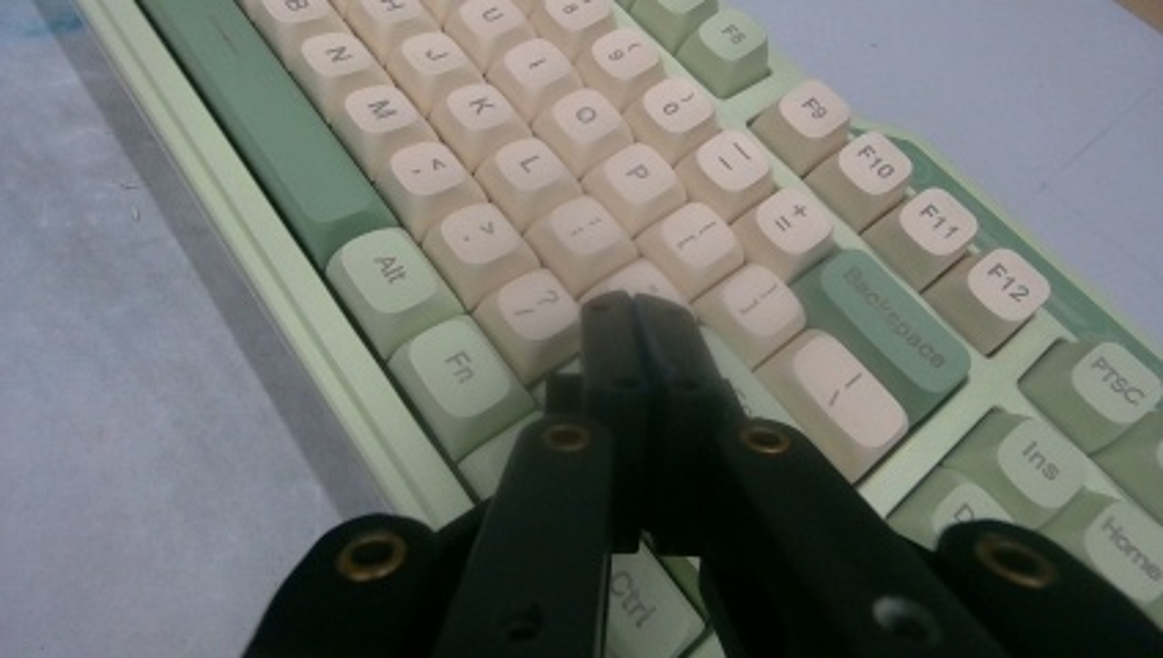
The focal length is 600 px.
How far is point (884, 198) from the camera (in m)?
0.133
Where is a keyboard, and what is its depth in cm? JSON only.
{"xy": [467, 163], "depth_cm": 12.9}
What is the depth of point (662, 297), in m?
0.114
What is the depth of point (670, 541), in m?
0.079
